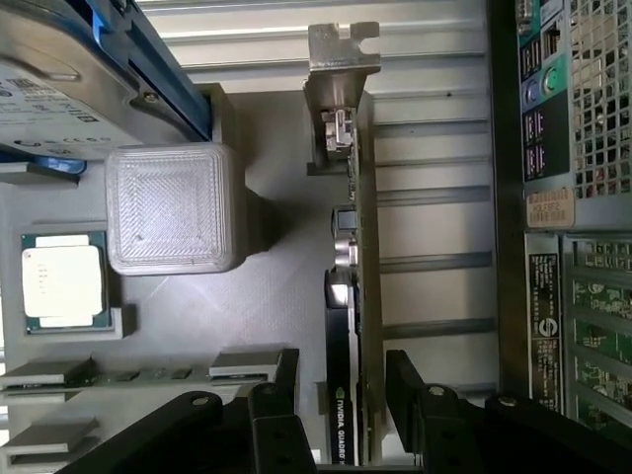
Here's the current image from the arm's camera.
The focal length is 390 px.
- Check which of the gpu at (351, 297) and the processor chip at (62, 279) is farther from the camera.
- The processor chip
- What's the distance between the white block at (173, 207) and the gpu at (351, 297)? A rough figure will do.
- Roughly 8 centimetres
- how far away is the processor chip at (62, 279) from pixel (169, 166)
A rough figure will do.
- Roughly 17 centimetres
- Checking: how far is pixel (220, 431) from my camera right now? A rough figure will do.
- Roughly 10 centimetres
